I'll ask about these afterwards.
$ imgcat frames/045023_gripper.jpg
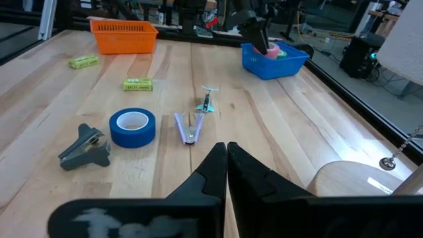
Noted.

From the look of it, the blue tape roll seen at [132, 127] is 29.4 centimetres from the camera.
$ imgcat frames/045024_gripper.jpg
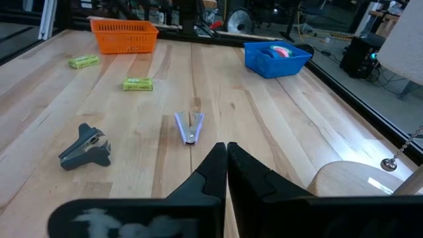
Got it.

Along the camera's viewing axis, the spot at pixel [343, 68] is 321.5 centimetres out.
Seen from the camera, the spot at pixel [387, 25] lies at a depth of 300.8 centimetres.
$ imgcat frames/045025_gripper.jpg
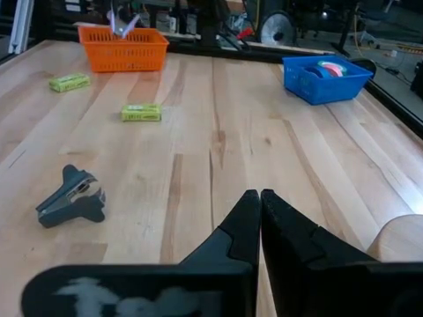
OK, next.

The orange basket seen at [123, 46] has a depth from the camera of 52.6 centimetres.
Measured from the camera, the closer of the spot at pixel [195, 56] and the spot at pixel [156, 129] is the spot at pixel [156, 129].
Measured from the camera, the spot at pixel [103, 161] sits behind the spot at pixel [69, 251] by 9.6 centimetres.
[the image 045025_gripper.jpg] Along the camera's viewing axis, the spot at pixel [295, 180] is 33.4 centimetres out.
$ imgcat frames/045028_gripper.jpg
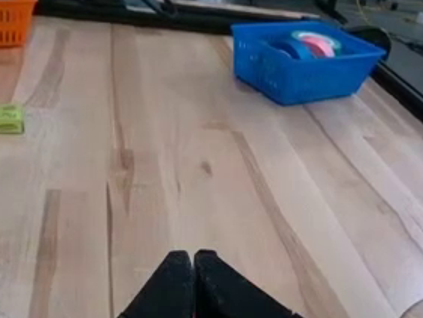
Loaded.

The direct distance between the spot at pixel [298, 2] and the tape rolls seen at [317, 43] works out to 344.0 centimetres.
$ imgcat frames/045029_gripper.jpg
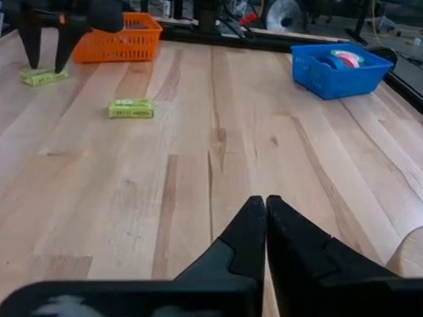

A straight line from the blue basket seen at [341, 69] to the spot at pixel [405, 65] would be 369.5 centimetres long.
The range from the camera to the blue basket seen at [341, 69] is 48.4 centimetres.
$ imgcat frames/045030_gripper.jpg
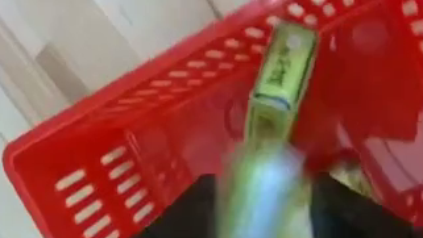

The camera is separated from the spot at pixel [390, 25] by 15.7 centimetres.
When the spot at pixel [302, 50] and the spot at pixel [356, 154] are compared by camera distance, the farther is the spot at pixel [356, 154].
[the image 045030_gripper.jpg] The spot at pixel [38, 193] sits 14.9 centimetres from the camera.
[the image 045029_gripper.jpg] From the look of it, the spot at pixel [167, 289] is 3.5 centimetres from the camera.
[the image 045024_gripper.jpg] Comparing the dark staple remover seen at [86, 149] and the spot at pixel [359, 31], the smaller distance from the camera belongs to the dark staple remover seen at [86, 149].
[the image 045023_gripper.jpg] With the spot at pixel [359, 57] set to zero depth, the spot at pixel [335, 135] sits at -258.6 centimetres.
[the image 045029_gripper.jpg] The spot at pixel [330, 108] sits 49.1 centimetres from the camera.
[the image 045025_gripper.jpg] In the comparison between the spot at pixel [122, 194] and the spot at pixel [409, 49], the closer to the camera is the spot at pixel [122, 194].
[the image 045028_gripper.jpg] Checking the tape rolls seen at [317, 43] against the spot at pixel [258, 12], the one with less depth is the tape rolls seen at [317, 43].
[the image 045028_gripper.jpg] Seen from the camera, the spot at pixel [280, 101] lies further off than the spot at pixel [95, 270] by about 25.9 centimetres.
